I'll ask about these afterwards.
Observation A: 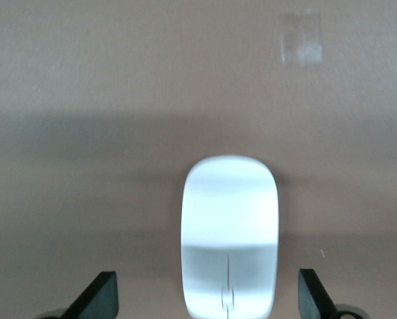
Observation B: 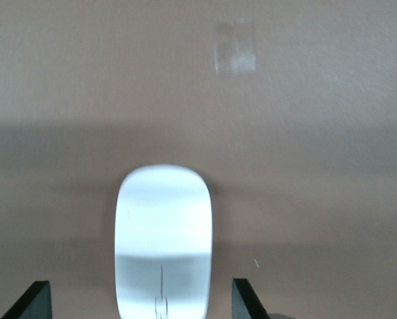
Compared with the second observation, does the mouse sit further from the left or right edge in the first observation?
left
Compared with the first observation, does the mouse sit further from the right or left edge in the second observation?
right
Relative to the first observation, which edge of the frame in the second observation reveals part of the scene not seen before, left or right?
right
